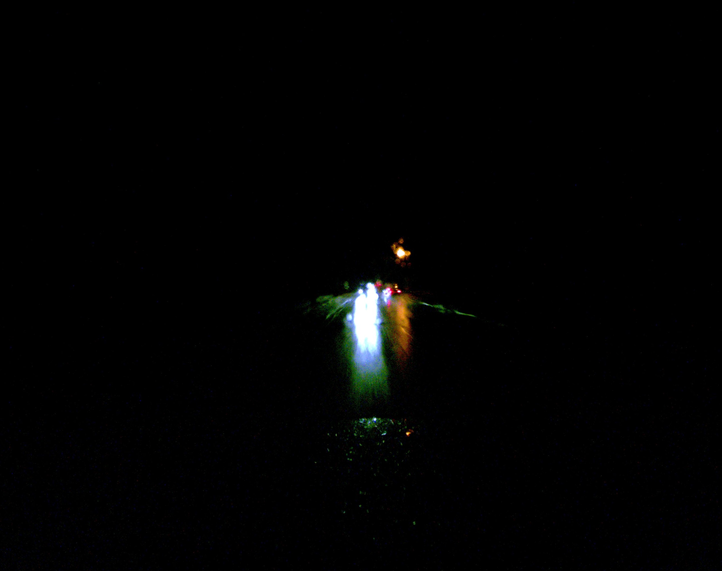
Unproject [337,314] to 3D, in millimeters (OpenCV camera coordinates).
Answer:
(-1488, 1534, 14969)

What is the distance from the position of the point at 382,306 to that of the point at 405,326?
9.26 meters

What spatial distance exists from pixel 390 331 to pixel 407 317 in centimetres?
382

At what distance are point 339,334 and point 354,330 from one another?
0.75 m

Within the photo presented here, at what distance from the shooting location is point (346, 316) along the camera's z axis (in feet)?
46.1

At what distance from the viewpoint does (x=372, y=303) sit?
2248cm

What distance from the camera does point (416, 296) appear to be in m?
28.8

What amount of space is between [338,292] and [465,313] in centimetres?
2707

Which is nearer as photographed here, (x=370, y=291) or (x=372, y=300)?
(x=372, y=300)

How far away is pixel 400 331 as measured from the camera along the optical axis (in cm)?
917

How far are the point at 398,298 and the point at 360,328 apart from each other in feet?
50.0

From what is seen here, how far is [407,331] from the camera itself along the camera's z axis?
922 centimetres

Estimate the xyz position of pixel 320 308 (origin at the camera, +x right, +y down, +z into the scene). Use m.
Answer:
(-2.95, 1.43, 17.78)

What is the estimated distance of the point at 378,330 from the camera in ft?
30.6

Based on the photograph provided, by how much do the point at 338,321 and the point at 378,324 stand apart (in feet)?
7.42

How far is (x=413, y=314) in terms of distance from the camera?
553 inches

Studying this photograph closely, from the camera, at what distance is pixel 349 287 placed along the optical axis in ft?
179

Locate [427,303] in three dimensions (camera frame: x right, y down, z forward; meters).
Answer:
(5.15, 1.16, 19.98)

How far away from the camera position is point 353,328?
10075 mm
